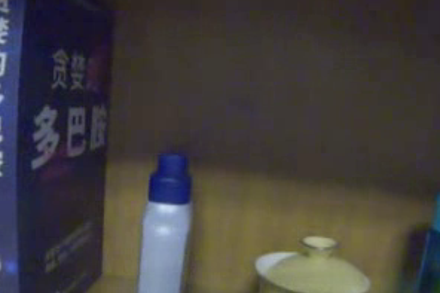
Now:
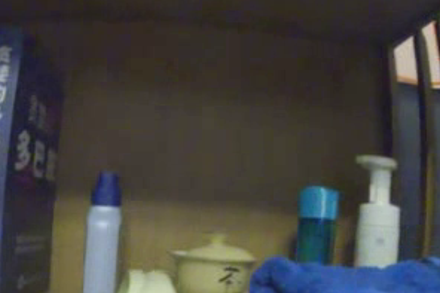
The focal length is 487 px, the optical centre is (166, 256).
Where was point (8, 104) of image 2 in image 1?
[11, 79]
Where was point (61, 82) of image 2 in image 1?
[109, 11]
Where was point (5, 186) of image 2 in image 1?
[17, 197]
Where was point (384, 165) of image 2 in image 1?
out of view
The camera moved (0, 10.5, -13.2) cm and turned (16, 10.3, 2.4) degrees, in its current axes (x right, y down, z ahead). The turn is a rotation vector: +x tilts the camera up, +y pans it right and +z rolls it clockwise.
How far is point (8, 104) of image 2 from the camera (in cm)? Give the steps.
In image 1: (11, 79)
Lens distortion: too large to triangulate
Estimated depth ≈ 37.4 cm
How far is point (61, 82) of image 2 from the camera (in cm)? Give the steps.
In image 1: (109, 11)
Lens distortion: too large to triangulate
Estimated depth ≈ 51.4 cm
